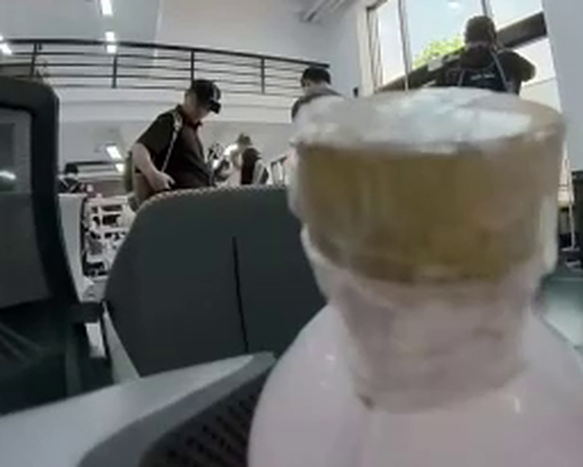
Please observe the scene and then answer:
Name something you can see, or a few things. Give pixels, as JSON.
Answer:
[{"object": "bottle", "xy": [433, 388]}]

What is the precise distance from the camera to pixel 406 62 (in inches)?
200.84

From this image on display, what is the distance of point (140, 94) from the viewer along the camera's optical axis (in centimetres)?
531.7

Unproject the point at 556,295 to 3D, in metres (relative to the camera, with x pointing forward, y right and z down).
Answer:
(1.856, 1.741, 0.488)

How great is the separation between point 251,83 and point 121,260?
6.20 meters

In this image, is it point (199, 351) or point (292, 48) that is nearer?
point (199, 351)

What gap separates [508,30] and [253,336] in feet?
14.78

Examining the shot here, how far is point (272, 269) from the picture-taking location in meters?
0.68

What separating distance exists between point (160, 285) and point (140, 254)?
0.210 ft

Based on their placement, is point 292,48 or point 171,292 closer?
point 171,292

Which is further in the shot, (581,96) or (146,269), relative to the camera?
(581,96)

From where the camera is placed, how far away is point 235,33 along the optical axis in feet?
19.31

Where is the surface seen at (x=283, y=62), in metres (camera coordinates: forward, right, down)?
(6.311, -0.305, -3.229)

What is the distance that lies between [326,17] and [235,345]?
7.36 meters

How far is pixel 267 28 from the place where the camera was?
6081 mm

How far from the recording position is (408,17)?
4.87 metres

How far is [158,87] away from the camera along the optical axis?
5.40 metres

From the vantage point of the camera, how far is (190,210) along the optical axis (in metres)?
0.60
